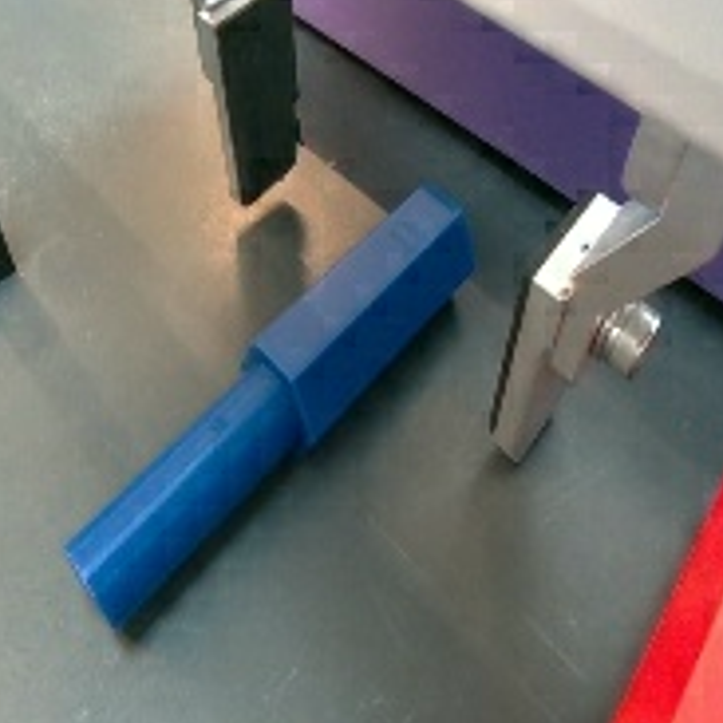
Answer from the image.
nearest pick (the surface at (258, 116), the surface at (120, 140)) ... the surface at (258, 116)
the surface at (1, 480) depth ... 5 inches
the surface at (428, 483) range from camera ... 5 inches
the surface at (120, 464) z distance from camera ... 5 inches
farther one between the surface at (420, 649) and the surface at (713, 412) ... the surface at (713, 412)
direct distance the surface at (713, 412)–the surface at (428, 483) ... 3 inches
